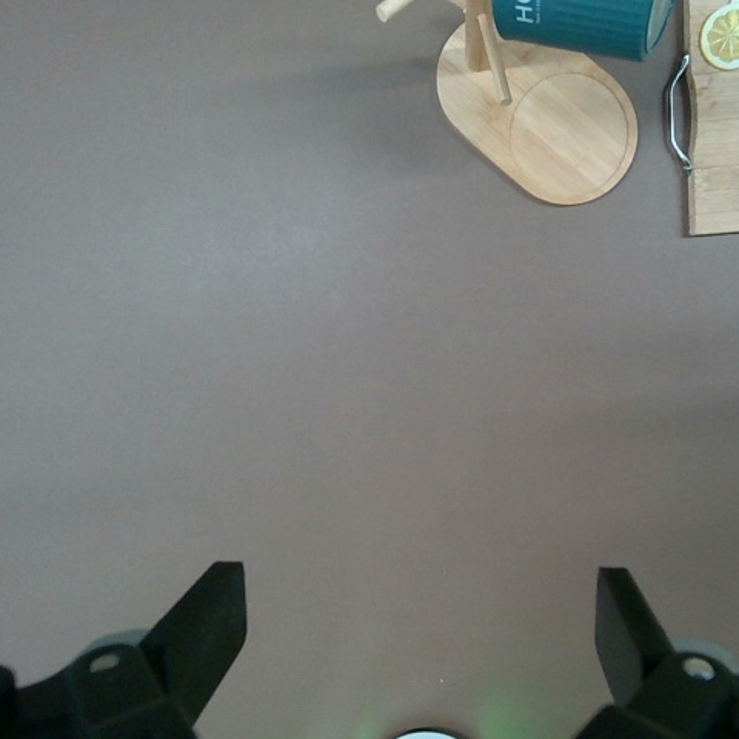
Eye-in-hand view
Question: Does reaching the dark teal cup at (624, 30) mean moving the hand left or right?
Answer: right

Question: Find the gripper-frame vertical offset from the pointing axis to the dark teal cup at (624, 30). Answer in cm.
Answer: up by 25.6 centimeters

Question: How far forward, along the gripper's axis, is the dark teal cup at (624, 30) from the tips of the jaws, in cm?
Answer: 22.1 centimeters

